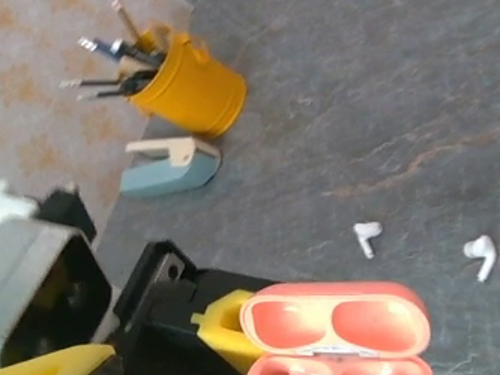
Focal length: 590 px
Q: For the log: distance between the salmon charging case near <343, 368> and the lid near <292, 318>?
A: 2.2 cm.
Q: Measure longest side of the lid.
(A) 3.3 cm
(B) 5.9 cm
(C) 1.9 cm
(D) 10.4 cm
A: B
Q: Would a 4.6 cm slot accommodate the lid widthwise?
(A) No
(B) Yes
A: B
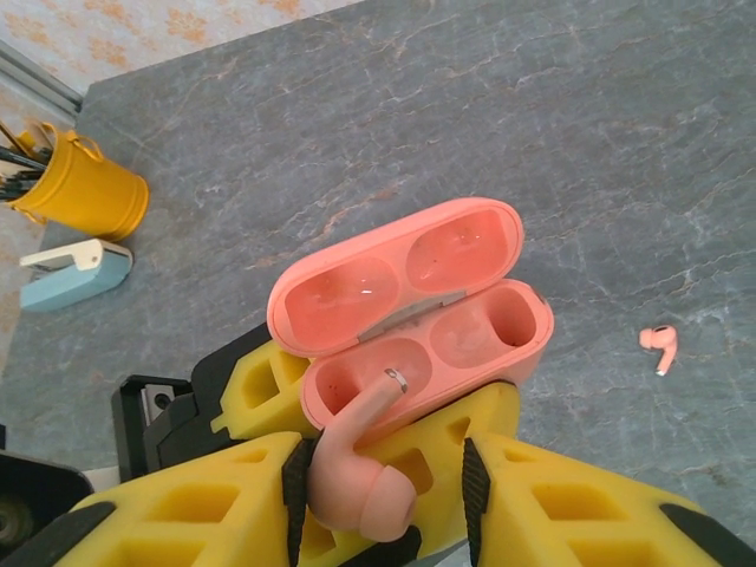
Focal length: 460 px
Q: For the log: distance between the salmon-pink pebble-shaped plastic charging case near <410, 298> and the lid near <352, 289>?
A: 1.3 cm.
